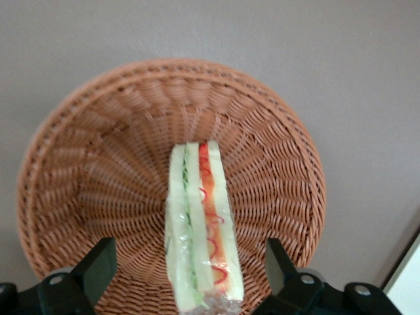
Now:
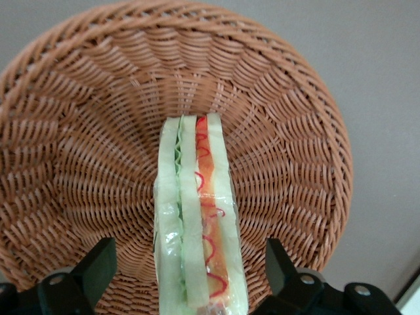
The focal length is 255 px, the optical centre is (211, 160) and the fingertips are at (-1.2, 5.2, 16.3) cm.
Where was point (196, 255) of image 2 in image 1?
[203, 252]
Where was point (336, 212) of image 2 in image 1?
[314, 219]
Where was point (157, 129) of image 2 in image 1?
[167, 153]
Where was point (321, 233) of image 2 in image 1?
[303, 237]
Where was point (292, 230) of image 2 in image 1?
[279, 237]
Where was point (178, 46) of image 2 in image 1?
[185, 89]
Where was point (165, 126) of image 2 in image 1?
[173, 152]
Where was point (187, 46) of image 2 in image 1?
[192, 89]
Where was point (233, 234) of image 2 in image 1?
[231, 236]
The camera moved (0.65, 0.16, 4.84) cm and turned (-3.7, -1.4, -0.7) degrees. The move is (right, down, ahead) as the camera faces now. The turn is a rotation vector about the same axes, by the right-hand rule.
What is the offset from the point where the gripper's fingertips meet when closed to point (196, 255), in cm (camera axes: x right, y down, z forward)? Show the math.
In image 1: (203, 252)
Lens distortion: small
Without the rotation = (203, 252) rotated by (3.7, 1.4, 0.7) degrees = (208, 234)
Disparity in y = 234 - 255 = -21 px
Pixels from centre = 234 - 160 = 74 px
Depth = (focal length * move down - pixels from centre * move ahead) / disparity = (255 * 0.16 - 74 * 4.84) / (-21) = (40.8 - 358.16) / (-21) = -317.36 / (-21) = 15.1 cm
Right of the camera = (x - centre x) * depth / focal length = (196 - 211) * 15.1 / 255 = -0.9 cm
Down from the camera = (y - centre y) * depth / focal length = (255 - 160) * 15.1 / 255 = 5.6 cm
Offset = (right, down, depth) - fingertips = (-0.9, 5.6, 15.1) - (-1.2, 5.2, 16.3) = (0.3, 0.4, -1.2) cm
Between the fingers? yes
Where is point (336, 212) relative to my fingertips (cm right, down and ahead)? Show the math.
In image 1: (314, 219)
Lens distortion: small
Without the rotation = (314, 219) rotated by (3.7, 1.4, 0.7) degrees = (319, 204)
Disparity in x = 319 - 336 = -17 px
Pixels from centre = 319 - 211 = 108 px
Depth = (focal length * move right - pixels from centre * move ahead) / disparity = (255 * 0.65 - 108 * 4.84) / (-17) = (165.75 - 522.72) / (-17) = -356.97 / (-17) = 21.0 cm
Right of the camera = (x - centre x) * depth / focal length = (336 - 211) * 21.0 / 255 = 10.3 cm
Down from the camera = (y - centre y) * depth / focal length = (212 - 160) * 21.0 / 255 = 4.3 cm
Offset = (right, down, depth) - fingertips = (10.3, 4.3, 21.0) - (-1.2, 5.2, 16.3) = (11.5, -0.9, 4.7) cm
Between the fingers? no
